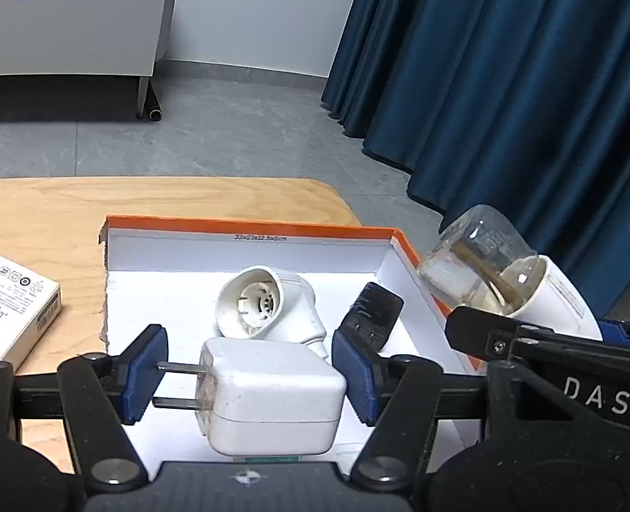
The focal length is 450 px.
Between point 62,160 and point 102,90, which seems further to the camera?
point 102,90

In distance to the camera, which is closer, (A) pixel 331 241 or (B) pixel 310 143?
(A) pixel 331 241

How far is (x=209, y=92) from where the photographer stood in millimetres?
1551

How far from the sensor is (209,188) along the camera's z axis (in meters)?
0.425

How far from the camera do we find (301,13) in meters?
1.580

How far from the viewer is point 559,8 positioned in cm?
85.4

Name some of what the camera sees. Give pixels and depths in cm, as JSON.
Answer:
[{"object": "white plug adapter", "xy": [274, 393], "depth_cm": 11.0}, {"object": "white lamp socket", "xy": [267, 306], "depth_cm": 26.8}, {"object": "TV console", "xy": [9, 18], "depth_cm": 79.3}]

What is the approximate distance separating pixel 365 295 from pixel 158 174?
35.26 inches

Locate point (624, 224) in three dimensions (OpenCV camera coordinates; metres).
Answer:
(0.666, -0.056, 0.804)

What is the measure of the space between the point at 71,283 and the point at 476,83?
117.9 cm

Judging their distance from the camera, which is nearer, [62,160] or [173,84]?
[62,160]

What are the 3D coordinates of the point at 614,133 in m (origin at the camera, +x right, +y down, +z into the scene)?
(0.686, -0.259, 0.834)

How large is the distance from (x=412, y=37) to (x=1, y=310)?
138.2 centimetres

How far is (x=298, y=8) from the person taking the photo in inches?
61.51

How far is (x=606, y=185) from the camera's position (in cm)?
89.3

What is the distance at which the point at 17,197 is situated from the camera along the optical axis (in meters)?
0.328

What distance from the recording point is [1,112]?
1.066 m

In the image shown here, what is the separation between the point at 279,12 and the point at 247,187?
1.398 m
